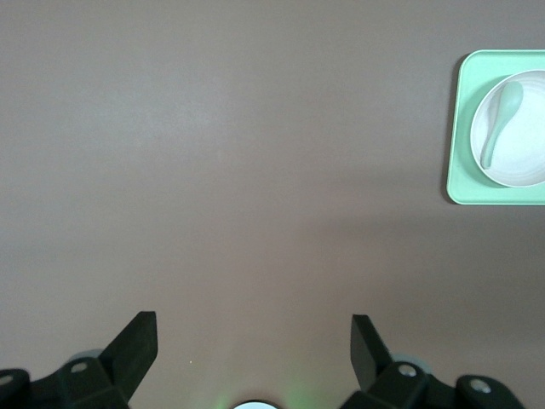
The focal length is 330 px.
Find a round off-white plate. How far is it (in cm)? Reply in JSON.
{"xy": [517, 166], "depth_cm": 59.1}
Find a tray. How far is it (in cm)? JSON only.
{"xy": [485, 67], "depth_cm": 56.3}
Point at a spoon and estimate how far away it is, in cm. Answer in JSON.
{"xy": [512, 94], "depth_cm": 55.8}
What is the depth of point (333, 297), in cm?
65.0
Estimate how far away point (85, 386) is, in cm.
9.4
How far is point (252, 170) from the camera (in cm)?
60.4
